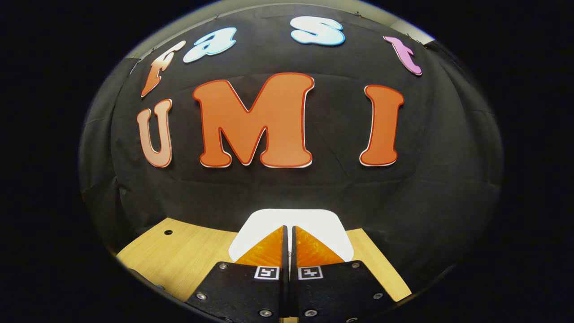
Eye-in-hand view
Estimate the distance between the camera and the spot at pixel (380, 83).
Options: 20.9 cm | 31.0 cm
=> 31.0 cm
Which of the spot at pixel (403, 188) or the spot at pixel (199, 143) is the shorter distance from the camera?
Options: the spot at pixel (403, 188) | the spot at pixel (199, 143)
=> the spot at pixel (199, 143)
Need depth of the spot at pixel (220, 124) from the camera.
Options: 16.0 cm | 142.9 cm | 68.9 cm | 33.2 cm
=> 33.2 cm
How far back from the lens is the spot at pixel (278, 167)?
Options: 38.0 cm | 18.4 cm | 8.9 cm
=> 38.0 cm
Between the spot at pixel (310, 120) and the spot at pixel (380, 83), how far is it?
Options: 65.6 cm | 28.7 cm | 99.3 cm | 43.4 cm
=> 28.7 cm
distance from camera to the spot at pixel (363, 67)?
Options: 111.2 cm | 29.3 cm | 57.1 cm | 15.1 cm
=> 29.3 cm
